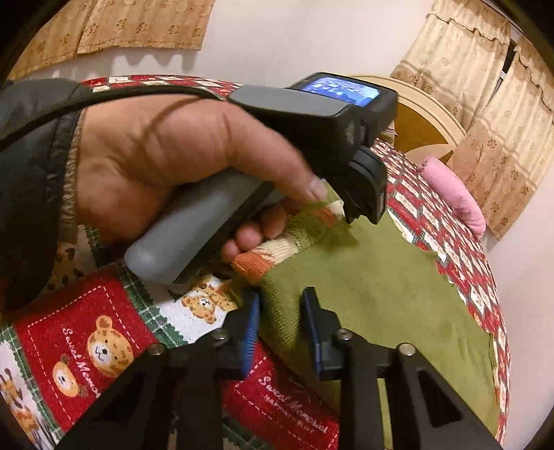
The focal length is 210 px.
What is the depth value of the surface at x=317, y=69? ~1418 mm
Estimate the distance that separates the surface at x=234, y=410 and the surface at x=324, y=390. ~49 mm
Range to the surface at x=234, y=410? ~78 mm
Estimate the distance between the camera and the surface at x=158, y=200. ~84 mm
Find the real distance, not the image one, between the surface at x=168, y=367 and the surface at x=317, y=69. ~2086 mm
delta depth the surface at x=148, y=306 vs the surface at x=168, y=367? ~38 mm
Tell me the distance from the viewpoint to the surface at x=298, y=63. ~1479 mm
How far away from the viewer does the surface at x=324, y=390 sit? ~91 mm
